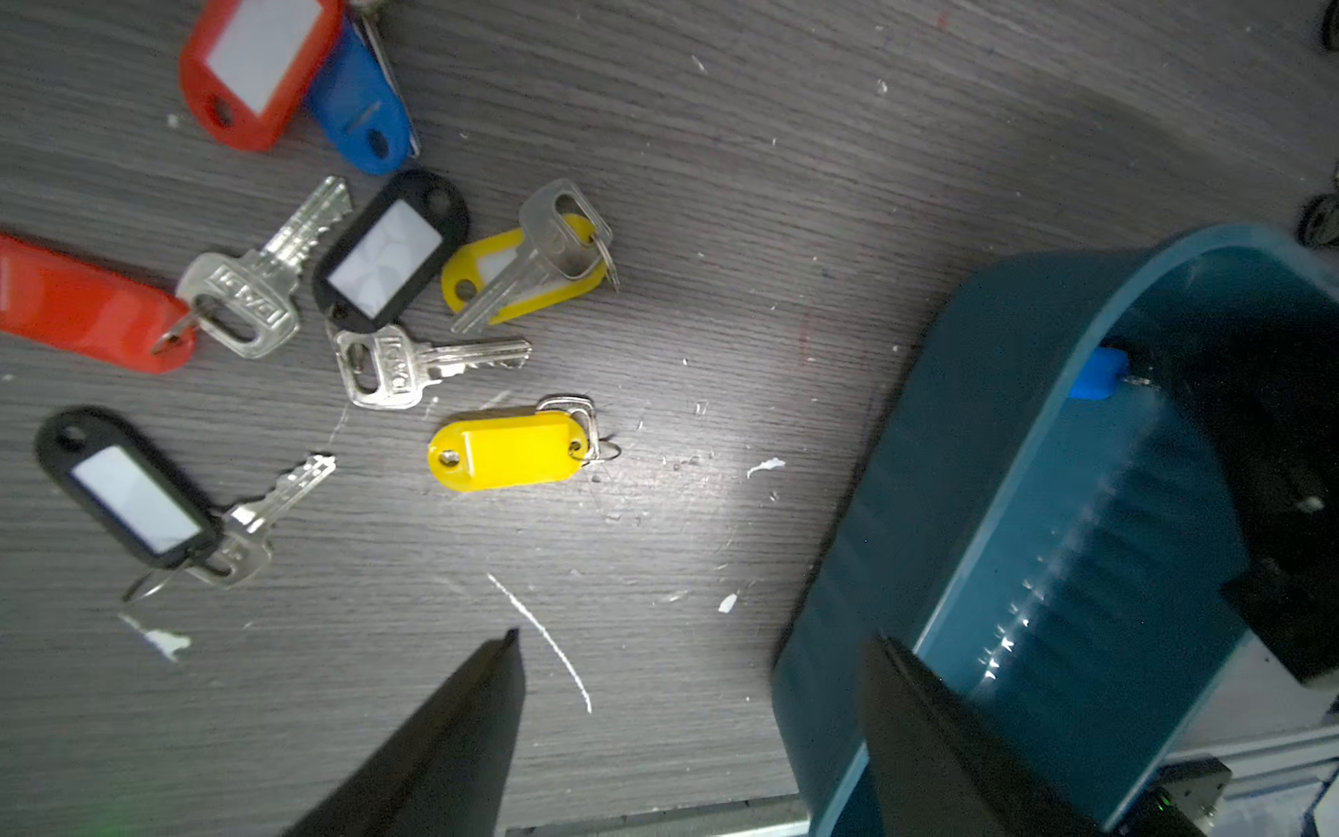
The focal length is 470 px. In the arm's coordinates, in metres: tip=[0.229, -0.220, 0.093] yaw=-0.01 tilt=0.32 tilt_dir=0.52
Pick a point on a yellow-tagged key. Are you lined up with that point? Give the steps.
Yellow-tagged key: pixel (481, 259)
Spot straight below the gripper: (617, 484)
Offset right in the picture ≈ -0.037 m
Offset up in the picture ≈ 0.074 m
Picture right, in the arm's axes = (cos(yaw), sin(yaw)) = (cos(-0.01), sin(-0.01)) = (1.000, -0.010)
Picture up, in the arm's axes = (-sin(yaw), cos(yaw)) = (0.010, 1.000)
Move = offset right × picture right + offset up × picture up = -0.037 × (1.000, -0.010) + 0.074 × (0.010, 1.000) = (-0.036, 0.074) m
Target = tip + move = (0.229, -0.220) + (-0.036, 0.074) = (0.193, -0.146) m
Distance to move = √((-0.036)² + 0.074²) = 0.082 m
Lined up (within 0.02 m)? 0.082 ≥ 0.02, so no
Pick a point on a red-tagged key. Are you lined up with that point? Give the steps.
Red-tagged key: pixel (258, 47)
Spot straight below the gripper: (617, 484)
Offset right in the picture ≈ -0.077 m
Offset up in the picture ≈ 0.117 m
Picture right, in the arm's axes = (cos(yaw), sin(yaw)) = (cos(-0.01), sin(-0.01)) = (1.000, -0.010)
Picture up, in the arm's axes = (-sin(yaw), cos(yaw)) = (0.010, 1.000)
Move = offset right × picture right + offset up × picture up = -0.077 × (1.000, -0.010) + 0.117 × (0.010, 1.000) = (-0.076, 0.118) m
Target = tip + move = (0.229, -0.220) + (-0.076, 0.118) = (0.153, -0.102) m
Distance to move = √((-0.076)² + 0.118²) = 0.140 m
Lined up (within 0.02 m)? 0.140 ≥ 0.02, so no
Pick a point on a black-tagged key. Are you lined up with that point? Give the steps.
Black-tagged key: pixel (392, 251)
Spot straight below the gripper: (617, 484)
Offset right in the picture ≈ -0.059 m
Offset up in the picture ≈ 0.076 m
Picture right, in the arm's axes = (cos(yaw), sin(yaw)) = (cos(-0.01), sin(-0.01)) = (1.000, -0.010)
Picture up, in the arm's axes = (-sin(yaw), cos(yaw)) = (0.010, 1.000)
Move = offset right × picture right + offset up × picture up = -0.059 × (1.000, -0.010) + 0.076 × (0.010, 1.000) = (-0.058, 0.077) m
Target = tip + move = (0.229, -0.220) + (-0.058, 0.077) = (0.171, -0.143) m
Distance to move = √((-0.058)² + 0.077²) = 0.096 m
Lined up (within 0.02 m)? 0.096 ≥ 0.02, so no
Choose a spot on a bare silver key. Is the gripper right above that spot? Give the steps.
Bare silver key: pixel (406, 364)
Spot straight below the gripper: (617, 484)
Offset right in the picture ≈ -0.061 m
Offset up in the picture ≈ 0.046 m
Picture right, in the arm's axes = (cos(yaw), sin(yaw)) = (cos(-0.01), sin(-0.01)) = (1.000, -0.010)
Picture up, in the arm's axes = (-sin(yaw), cos(yaw)) = (0.010, 1.000)
Move = offset right × picture right + offset up × picture up = -0.061 × (1.000, -0.010) + 0.046 × (0.010, 1.000) = (-0.061, 0.047) m
Target = tip + move = (0.229, -0.220) + (-0.061, 0.047) = (0.168, -0.173) m
Distance to move = √((-0.061)² + 0.047²) = 0.077 m
Lined up (within 0.02 m)? 0.077 ≥ 0.02, so no
